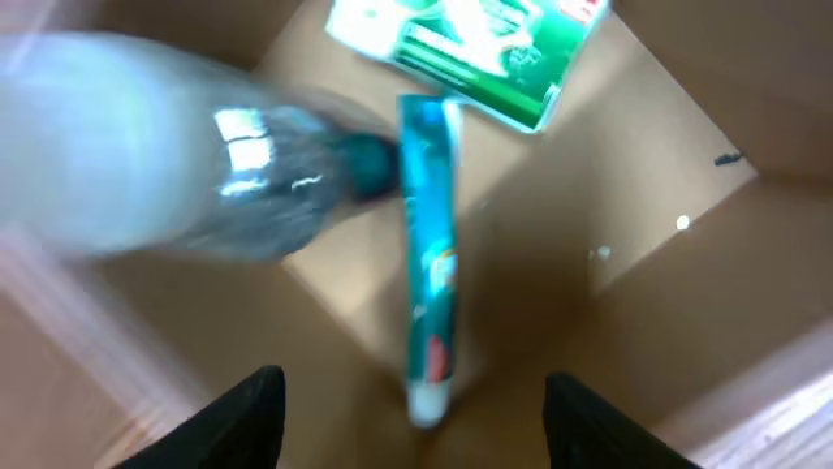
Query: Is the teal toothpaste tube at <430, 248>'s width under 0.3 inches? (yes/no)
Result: no
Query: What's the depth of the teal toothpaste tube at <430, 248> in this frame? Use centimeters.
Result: Around 17.0 centimeters.
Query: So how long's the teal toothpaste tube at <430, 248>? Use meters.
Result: Looks like 0.147 meters.
